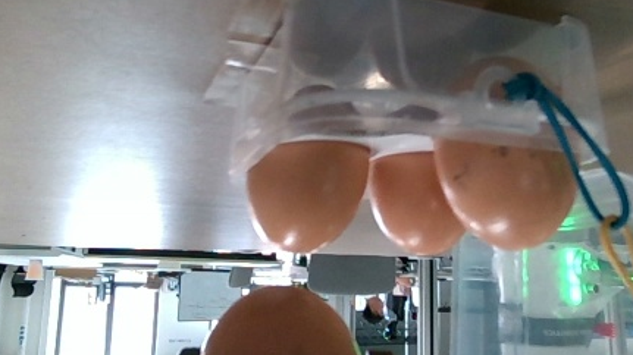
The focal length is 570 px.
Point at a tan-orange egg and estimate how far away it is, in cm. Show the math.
Location: (416, 219)
Edges: (391, 155), (432, 254)
Apparent size = √((432 - 391)² + (254 - 155)²) = 107 px
Physical size ≈ 3.8 cm
Distance = focal length · physical size / apparent size = 570 · 3.8 / 107 = 20.2 cm
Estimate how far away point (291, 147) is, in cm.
17.6
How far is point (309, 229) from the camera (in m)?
0.181
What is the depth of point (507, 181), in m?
0.151
